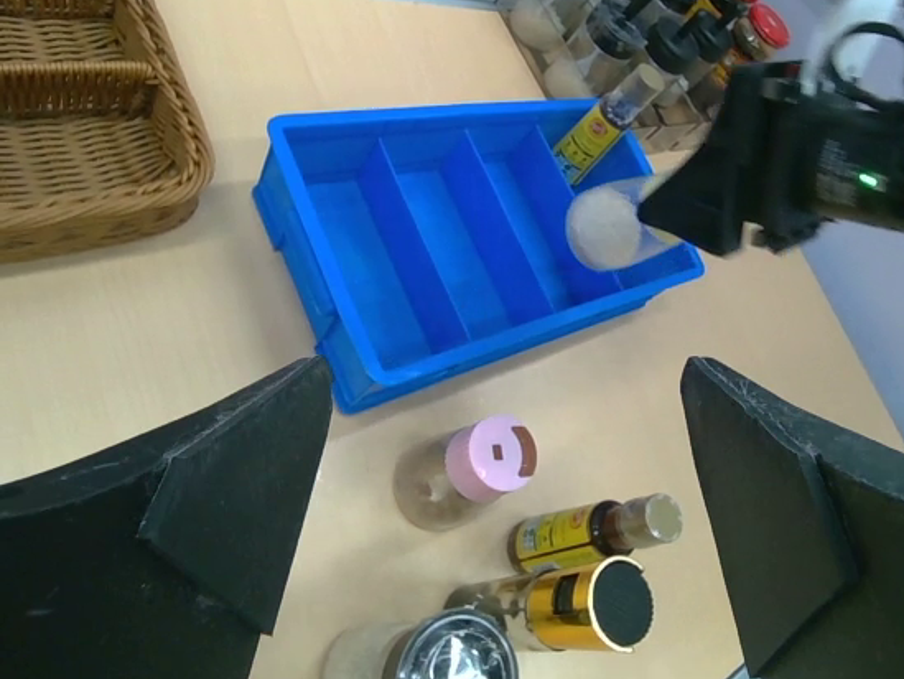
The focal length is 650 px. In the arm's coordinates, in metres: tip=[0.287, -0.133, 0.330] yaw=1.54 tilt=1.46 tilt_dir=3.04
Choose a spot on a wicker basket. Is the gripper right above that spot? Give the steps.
Wicker basket: pixel (104, 147)
Where the gripper would land: (260, 565)
Error right in the image ≈ -0.156 m
Error up in the image ≈ 0.251 m
Image right, in the arm's axes = (cos(yaw), sin(yaw)) = (cos(1.54), sin(1.54)) = (0.031, 1.000)
Image up, in the arm's axes = (-sin(yaw), cos(yaw)) = (-1.000, 0.031)
Move = error right × image right + error up × image up = -0.156 × (0.031, 1.000) + 0.251 × (-1.000, 0.031) = (-0.256, -0.148) m
New position = tip + move = (0.287, -0.133) + (-0.256, -0.148) = (0.031, -0.281) m
Distance to move = √((-0.256)² + (-0.148)²) = 0.296 m
Lined up (within 0.02 m)? 0.296 ≥ 0.02, so no
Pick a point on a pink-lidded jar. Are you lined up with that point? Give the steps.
Pink-lidded jar: pixel (455, 473)
Where the gripper would land: (260, 565)
Error right in the image ≈ 0.088 m
Error up in the image ≈ 0.047 m
Image right, in the arm's axes = (cos(yaw), sin(yaw)) = (cos(1.54), sin(1.54)) = (0.031, 1.000)
Image up, in the arm's axes = (-sin(yaw), cos(yaw)) = (-1.000, 0.031)
Move = error right × image right + error up × image up = 0.088 × (0.031, 1.000) + 0.047 × (-1.000, 0.031) = (-0.044, 0.089) m
New position = tip + move = (0.287, -0.133) + (-0.044, 0.089) = (0.243, -0.044) m
Distance to move = √((-0.044)² + 0.089²) = 0.099 m
Lined up (within 0.02 m)? 0.099 ≥ 0.02, so no
